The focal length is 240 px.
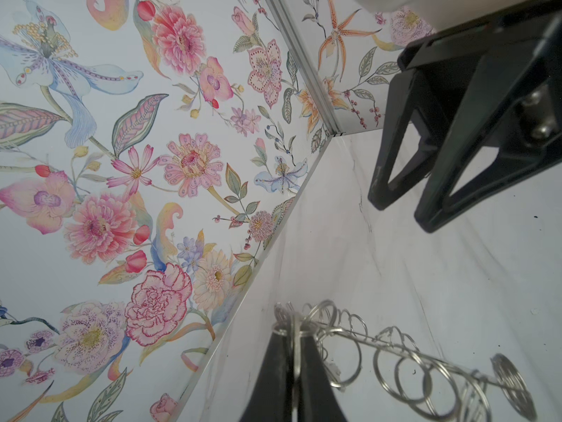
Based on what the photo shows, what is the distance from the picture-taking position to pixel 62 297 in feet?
1.425

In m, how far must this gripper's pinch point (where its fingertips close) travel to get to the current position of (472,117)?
0.123

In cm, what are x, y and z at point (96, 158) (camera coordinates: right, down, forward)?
(-34.1, -9.1, 45.4)

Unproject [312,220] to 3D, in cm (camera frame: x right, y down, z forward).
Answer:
(8.9, 2.4, 65.6)

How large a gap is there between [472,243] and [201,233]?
56.9cm

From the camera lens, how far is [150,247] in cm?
52.6

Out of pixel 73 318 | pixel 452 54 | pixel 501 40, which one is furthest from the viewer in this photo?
pixel 73 318

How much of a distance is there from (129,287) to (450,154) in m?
0.579

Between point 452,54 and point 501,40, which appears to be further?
point 452,54

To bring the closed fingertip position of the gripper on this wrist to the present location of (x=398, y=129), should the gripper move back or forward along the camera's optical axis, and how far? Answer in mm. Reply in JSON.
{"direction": "forward", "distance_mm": 45}

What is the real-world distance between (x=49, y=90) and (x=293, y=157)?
1.931 ft

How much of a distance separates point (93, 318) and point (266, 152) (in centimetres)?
54.1

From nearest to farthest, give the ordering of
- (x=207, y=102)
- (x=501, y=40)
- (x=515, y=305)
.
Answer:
(x=501, y=40) → (x=515, y=305) → (x=207, y=102)

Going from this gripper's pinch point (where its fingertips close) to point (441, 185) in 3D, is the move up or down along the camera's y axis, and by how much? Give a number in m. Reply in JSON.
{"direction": "up", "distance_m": 0.060}

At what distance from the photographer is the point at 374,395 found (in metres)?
0.352

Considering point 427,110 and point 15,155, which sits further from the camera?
point 15,155

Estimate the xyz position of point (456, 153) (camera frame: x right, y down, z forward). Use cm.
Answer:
(8.3, -2.5, 10.8)

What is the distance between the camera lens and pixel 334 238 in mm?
573

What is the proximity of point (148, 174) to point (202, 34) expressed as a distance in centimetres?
33.9

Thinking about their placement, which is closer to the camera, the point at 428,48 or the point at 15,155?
the point at 428,48

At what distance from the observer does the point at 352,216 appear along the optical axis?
0.583 metres

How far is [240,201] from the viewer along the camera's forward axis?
2.217 feet

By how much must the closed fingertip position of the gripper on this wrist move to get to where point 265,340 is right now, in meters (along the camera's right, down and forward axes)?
(-0.037, 0.209, 0.420)

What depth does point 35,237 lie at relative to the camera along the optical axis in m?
0.407

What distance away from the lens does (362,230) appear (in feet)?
1.775

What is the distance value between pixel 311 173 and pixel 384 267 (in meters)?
0.448

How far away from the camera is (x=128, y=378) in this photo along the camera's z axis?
19.93 inches
